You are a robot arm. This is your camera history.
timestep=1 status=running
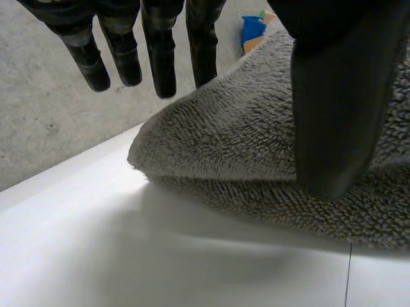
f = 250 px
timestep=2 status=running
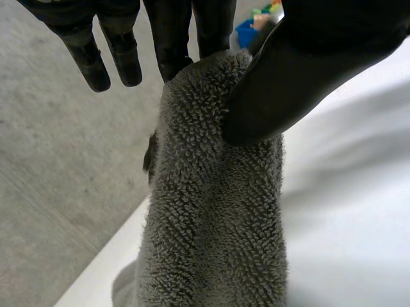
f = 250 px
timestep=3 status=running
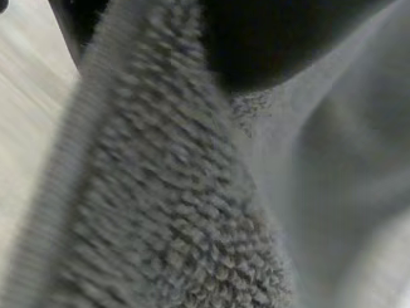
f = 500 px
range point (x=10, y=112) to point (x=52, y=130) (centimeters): 5.9
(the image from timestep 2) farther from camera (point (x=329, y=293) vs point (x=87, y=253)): point (x=87, y=253)
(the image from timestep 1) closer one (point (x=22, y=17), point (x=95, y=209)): point (x=95, y=209)
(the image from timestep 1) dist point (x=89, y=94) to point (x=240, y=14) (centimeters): 91.4
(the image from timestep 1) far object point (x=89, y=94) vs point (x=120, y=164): point (x=89, y=94)
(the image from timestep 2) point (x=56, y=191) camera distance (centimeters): 68.2
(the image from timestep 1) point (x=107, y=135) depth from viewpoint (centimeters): 62.6
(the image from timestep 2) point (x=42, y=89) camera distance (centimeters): 71.3
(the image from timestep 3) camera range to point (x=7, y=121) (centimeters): 60.7
